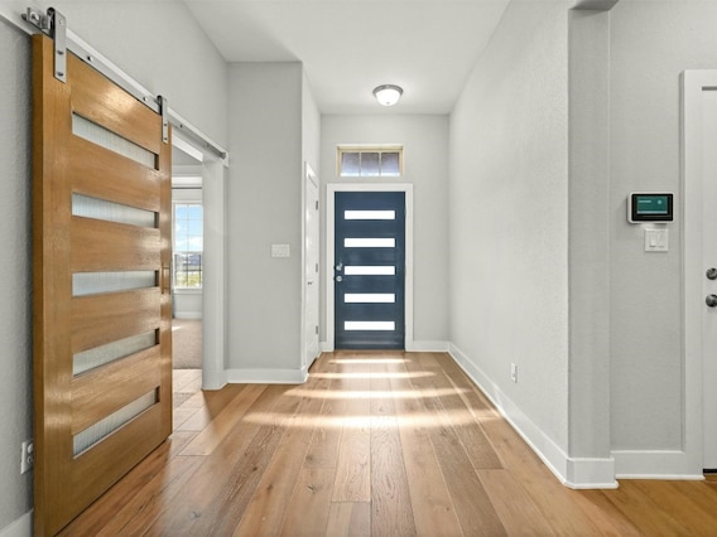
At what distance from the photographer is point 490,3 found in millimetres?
3125

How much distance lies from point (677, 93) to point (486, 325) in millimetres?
2073

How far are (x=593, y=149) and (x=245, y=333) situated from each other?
3.06 meters

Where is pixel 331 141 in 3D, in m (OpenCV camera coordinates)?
(-0.33, -1.55, 5.48)

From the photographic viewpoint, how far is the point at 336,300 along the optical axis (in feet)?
18.3

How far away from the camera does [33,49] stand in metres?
1.66

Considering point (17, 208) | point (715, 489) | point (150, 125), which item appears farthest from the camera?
point (150, 125)

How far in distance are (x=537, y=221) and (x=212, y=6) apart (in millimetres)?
2668

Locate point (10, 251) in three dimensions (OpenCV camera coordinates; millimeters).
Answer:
(-1224, -60, 1587)

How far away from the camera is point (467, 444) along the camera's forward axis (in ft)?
8.53

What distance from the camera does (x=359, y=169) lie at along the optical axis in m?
5.57

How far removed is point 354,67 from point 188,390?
3.23m

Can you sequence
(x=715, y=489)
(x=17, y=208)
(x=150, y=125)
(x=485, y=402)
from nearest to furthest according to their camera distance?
(x=17, y=208) < (x=715, y=489) < (x=150, y=125) < (x=485, y=402)

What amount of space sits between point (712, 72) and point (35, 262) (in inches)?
121

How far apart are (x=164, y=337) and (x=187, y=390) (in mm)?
1353

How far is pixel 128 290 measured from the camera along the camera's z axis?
2.26m

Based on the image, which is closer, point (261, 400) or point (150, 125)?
point (150, 125)

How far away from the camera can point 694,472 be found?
7.10 ft

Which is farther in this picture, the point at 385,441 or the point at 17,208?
the point at 385,441

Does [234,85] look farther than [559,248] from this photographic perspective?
Yes

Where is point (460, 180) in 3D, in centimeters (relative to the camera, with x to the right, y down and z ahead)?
(109, -94, 478)

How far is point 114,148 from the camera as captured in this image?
2.18m

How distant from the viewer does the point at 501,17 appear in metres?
3.30
